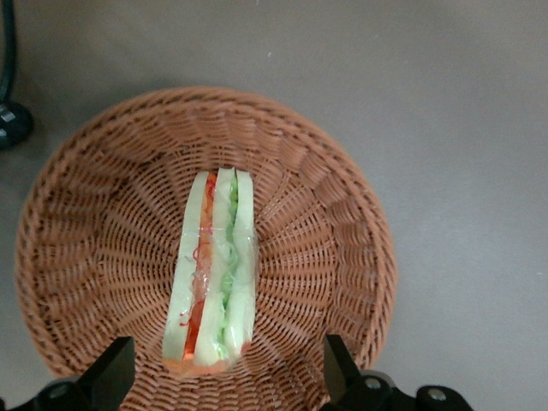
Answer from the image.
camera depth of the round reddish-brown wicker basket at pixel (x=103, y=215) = 280 millimetres
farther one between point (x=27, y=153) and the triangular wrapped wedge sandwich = Point (x=27, y=153)
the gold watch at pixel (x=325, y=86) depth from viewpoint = Gold watch not visible
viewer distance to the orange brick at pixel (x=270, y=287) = Not found
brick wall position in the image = Brick wall not found
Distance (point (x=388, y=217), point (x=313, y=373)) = 154 millimetres
